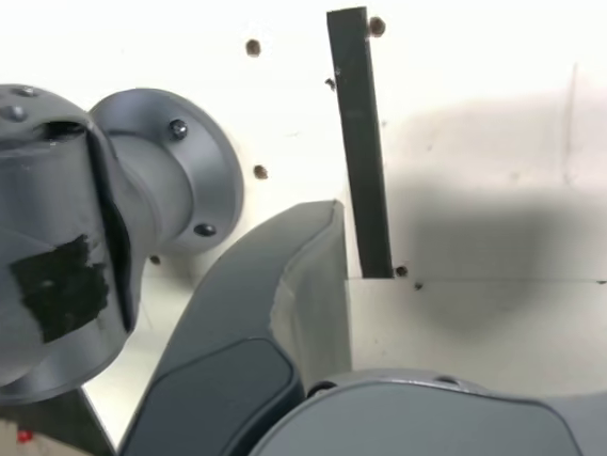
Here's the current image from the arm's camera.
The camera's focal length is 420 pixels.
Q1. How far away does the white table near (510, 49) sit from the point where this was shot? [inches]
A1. Its depth is about 7.4 in.

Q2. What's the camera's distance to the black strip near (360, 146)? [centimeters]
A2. The depth is 22.5 cm.

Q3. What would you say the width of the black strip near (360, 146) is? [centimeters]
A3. My estimate is 1.9 cm.

